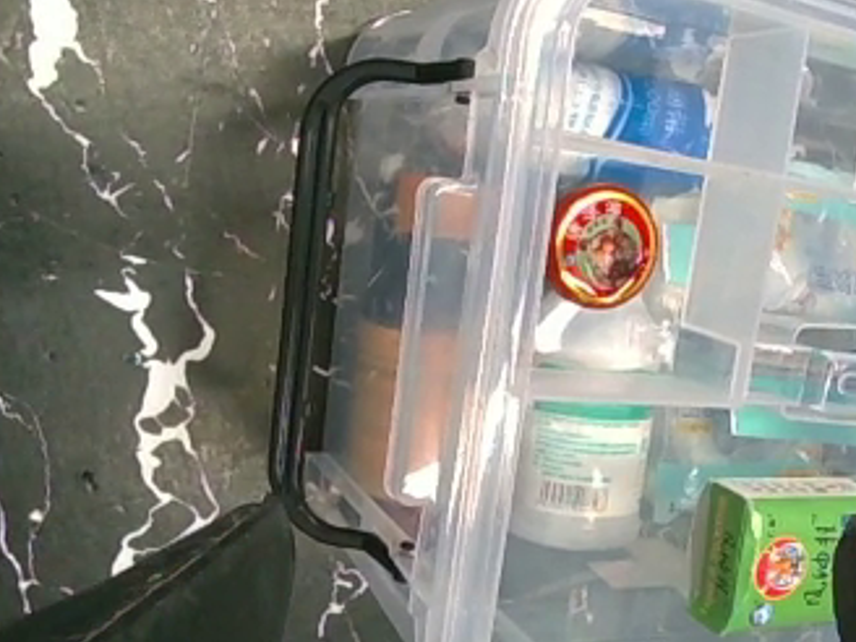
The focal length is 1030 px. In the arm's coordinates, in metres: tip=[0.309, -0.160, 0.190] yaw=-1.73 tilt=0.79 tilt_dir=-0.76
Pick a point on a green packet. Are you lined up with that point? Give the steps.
Green packet: pixel (763, 533)
Spot straight below the gripper: (422, 438)
Error right in the picture ≈ 0.078 m
Error up in the picture ≈ -0.032 m
Picture right, in the arm's axes = (cos(yaw), sin(yaw)) = (cos(-1.73), sin(-1.73)) = (-0.159, -0.987)
Picture up, in the arm's axes = (-sin(yaw), cos(yaw)) = (0.987, -0.159)
Move = error right × picture right + error up × picture up = 0.078 × (-0.159, -0.987) + (-0.032) × (0.987, -0.159) = (-0.044, -0.072) m
Goal = tip + move = (0.309, -0.160) + (-0.044, -0.072) = (0.265, -0.232) m
Distance to move = √((-0.044)² + (-0.072)²) = 0.084 m
Lined up (within 0.02 m)? 0.084 ≥ 0.02, so no
